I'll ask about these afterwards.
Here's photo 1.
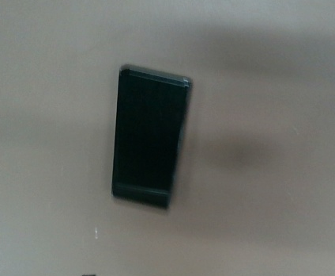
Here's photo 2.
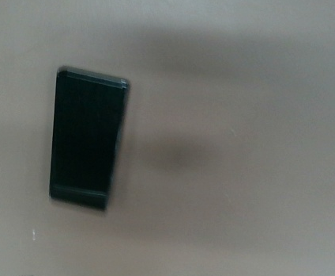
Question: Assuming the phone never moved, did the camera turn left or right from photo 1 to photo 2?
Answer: Right.

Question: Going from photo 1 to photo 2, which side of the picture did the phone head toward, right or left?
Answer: Left.

